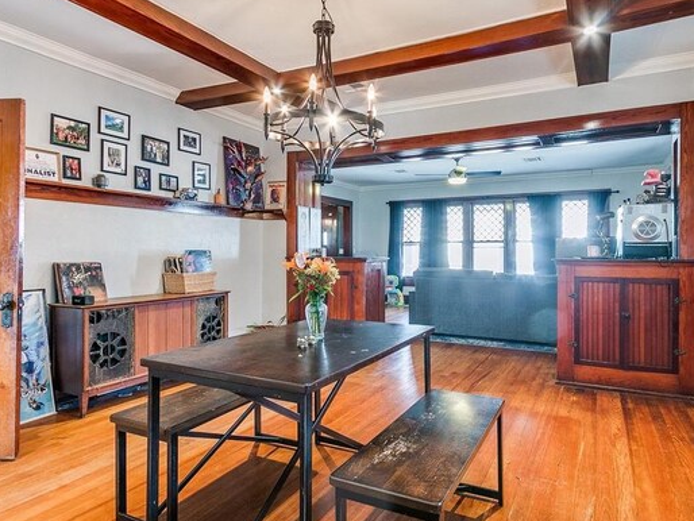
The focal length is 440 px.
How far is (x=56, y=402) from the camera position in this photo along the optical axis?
3.40 m

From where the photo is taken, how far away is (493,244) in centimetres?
905

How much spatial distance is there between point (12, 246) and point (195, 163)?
6.89ft

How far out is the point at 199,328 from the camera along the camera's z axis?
13.5 feet

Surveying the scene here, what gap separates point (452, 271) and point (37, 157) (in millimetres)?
4406

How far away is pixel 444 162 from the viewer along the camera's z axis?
7.50m

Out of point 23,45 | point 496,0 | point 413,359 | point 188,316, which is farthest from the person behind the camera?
point 413,359

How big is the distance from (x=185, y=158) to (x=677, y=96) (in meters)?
4.38

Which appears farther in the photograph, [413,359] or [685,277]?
[413,359]

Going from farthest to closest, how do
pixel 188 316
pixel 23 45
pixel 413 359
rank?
pixel 413 359 > pixel 188 316 > pixel 23 45

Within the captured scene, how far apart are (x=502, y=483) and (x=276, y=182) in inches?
159

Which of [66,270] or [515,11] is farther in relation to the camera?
[66,270]

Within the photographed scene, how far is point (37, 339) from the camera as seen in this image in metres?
3.27

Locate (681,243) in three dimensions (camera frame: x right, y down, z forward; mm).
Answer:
(2692, -137, 3417)

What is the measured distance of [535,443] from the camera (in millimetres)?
2654

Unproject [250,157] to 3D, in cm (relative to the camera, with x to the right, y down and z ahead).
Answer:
(-110, -119, 515)

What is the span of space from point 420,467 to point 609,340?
9.47ft

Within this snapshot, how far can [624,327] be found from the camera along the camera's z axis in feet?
11.7

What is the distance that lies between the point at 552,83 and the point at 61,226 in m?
4.21

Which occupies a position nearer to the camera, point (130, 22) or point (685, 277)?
point (130, 22)

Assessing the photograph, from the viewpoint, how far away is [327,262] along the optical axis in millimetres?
2098

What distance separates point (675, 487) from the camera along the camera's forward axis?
2.10 metres

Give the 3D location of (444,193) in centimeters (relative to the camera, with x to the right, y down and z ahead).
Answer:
(213, -145, 944)
